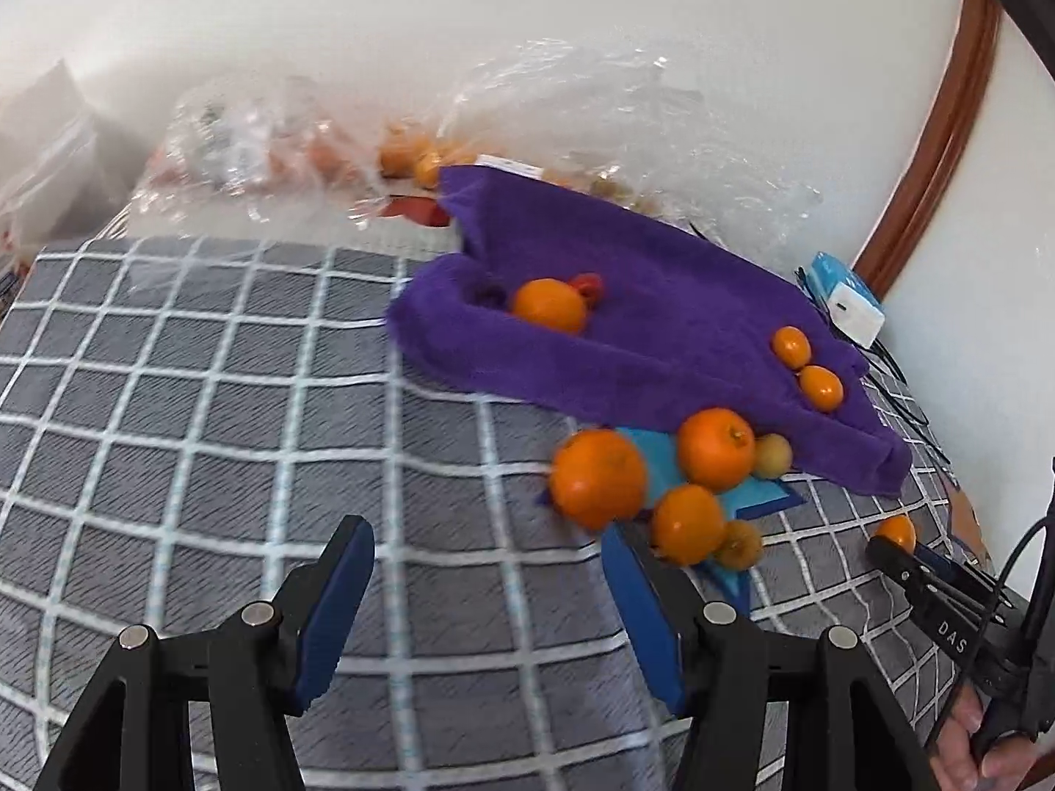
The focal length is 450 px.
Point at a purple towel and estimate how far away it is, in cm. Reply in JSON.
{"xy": [680, 331], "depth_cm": 28.6}
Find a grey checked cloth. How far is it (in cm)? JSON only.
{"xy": [147, 454], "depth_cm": 14.1}
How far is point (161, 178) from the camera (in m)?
0.202
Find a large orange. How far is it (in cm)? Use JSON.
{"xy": [599, 470], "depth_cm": 16.2}
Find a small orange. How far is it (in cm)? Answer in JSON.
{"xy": [689, 516], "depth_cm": 16.3}
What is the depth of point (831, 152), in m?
0.406
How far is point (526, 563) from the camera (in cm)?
15.8
